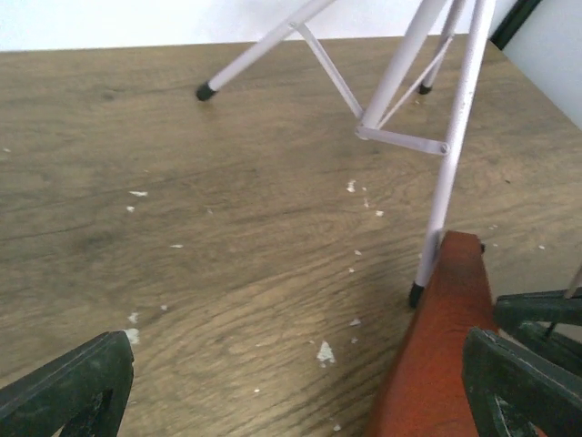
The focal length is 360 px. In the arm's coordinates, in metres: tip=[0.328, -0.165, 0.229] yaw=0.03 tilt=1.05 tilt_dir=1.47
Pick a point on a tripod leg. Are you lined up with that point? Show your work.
Tripod leg: at (206, 90)
Going straight down, the gripper lands at: (233, 425)
Offset right in the image ~ -0.068 m
Offset up in the image ~ 0.349 m
Image right, in the arm's axes = (cos(yaw), sin(yaw)) = (cos(0.03), sin(0.03)) = (1.000, 0.030)
Image up, in the arm's axes = (-sin(yaw), cos(yaw)) = (-0.030, 1.000)
Move = offset right * image right + offset up * image up = -0.068 * (1.000, 0.030) + 0.349 * (-0.030, 1.000) = (-0.078, 0.347) m
Target = tip + move = (0.328, -0.165) + (-0.078, 0.347) = (0.250, 0.182) m
Length of the move = sqrt((-0.078)**2 + 0.347**2) = 0.356 m
Lined up (within 0.02 m)? 0.356 >= 0.02, so no
